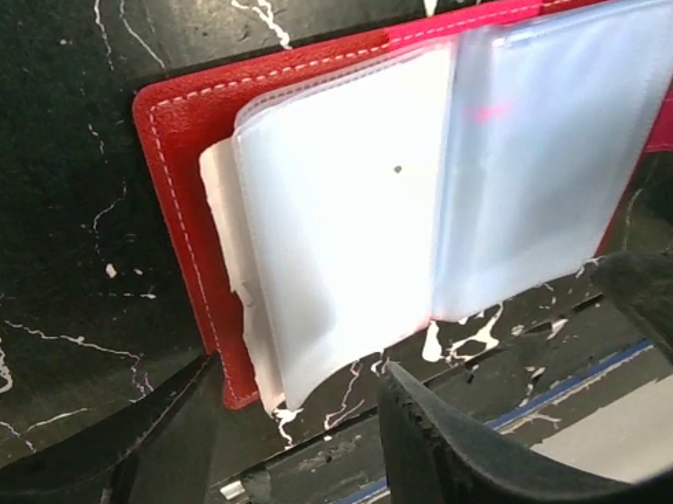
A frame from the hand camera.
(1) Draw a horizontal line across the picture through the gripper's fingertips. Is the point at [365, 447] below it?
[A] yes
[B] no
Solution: [A] yes
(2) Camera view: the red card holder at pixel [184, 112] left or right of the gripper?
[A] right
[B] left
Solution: [B] left
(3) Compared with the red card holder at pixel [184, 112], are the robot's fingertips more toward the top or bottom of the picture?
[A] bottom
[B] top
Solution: [A] bottom
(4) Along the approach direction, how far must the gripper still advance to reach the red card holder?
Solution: 0.7 inches
